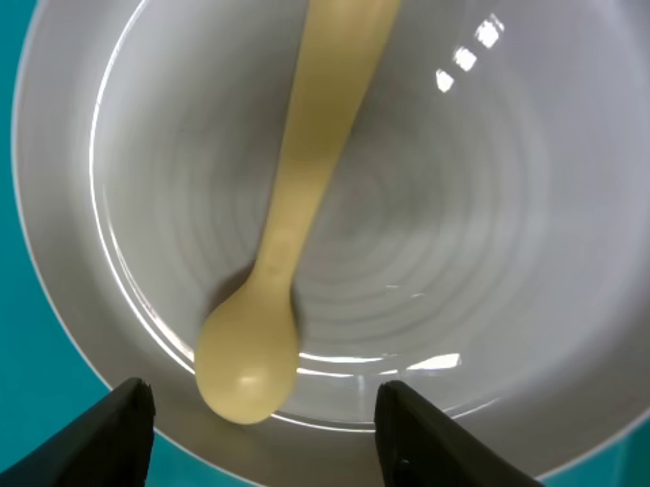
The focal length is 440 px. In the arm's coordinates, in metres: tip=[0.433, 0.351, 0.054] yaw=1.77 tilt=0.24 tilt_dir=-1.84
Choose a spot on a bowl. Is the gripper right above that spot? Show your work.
Bowl: at (497, 284)
Spot straight below the gripper: (295, 307)
Gap right in the picture ≈ 0.057 m
Gap up in the picture ≈ 0.013 m
Picture right, in the arm's axes = (cos(yaw), sin(yaw)) = (cos(1.77), sin(1.77)) = (-0.198, 0.980)
Picture up, in the arm's axes = (-sin(yaw), cos(yaw)) = (-0.980, -0.198)
Move = gap right · picture right + gap up · picture up = 0.057 · (-0.198, 0.980) + 0.013 · (-0.980, -0.198) = (-0.024, 0.053) m
Goal = tip + move = (0.433, 0.351) + (-0.024, 0.053) = (0.409, 0.404) m
Length of the move = √((-0.024)² + 0.053²) = 0.058 m
Lined up (within 0.02 m)? 0.058 ≥ 0.02, so no
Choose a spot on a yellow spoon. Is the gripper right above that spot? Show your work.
Yellow spoon: at (247, 359)
Spot straight below the gripper: (295, 307)
Gap right in the picture ≈ -0.014 m
Gap up in the picture ≈ -0.017 m
Picture right, in the arm's axes = (cos(yaw), sin(yaw)) = (cos(1.77), sin(1.77)) = (-0.198, 0.980)
Picture up, in the arm's axes = (-sin(yaw), cos(yaw)) = (-0.980, -0.198)
Move = gap right · picture right + gap up · picture up = -0.014 · (-0.198, 0.980) + (-0.017) · (-0.980, -0.198) = (0.019, -0.010) m
Goal = tip + move = (0.433, 0.351) + (0.019, -0.010) = (0.452, 0.341) m
Length of the move = √(0.019² + (-0.010)²) = 0.021 m
Lined up (within 0.02 m)? 0.021 ≥ 0.02, so no
